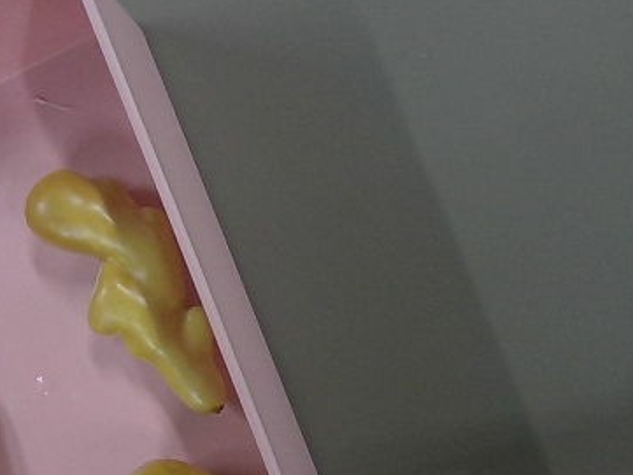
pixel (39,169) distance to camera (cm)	40.5
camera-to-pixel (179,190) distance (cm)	31.8
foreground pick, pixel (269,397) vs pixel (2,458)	pixel (269,397)
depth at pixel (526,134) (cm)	37.6
